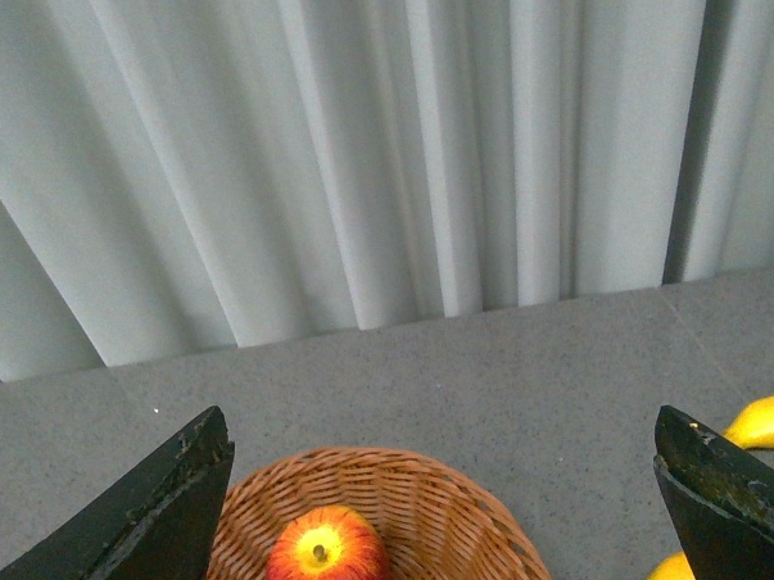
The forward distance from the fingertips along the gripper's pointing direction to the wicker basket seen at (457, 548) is 11.9 centimeters.
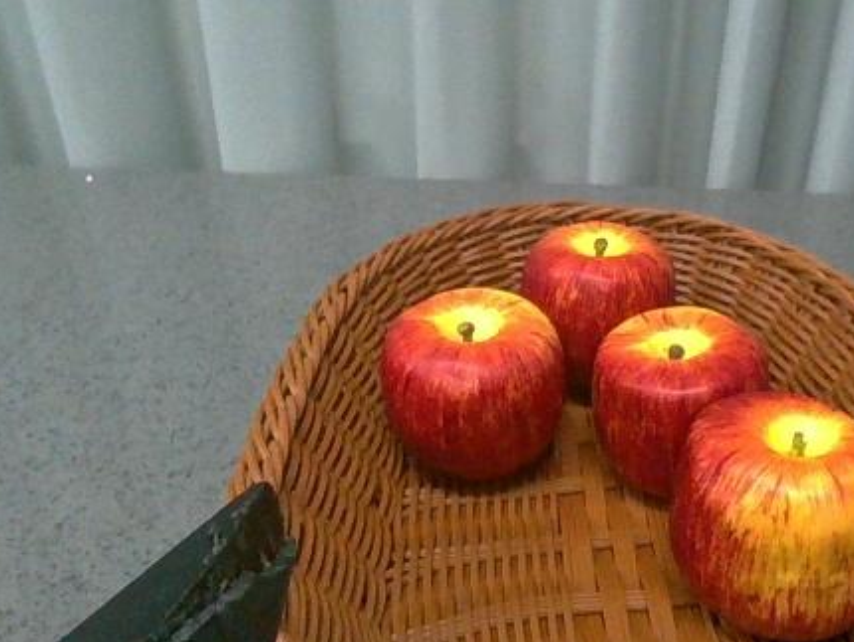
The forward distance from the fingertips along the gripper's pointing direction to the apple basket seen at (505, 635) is 8.8 centimeters.
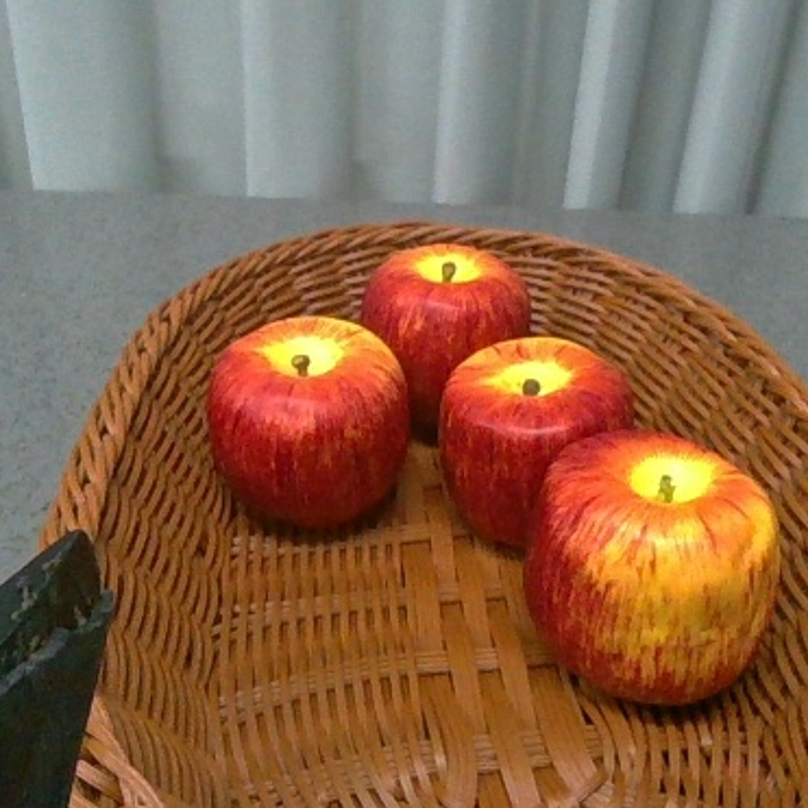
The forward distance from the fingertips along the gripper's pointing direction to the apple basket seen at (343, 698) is 8.8 centimeters.
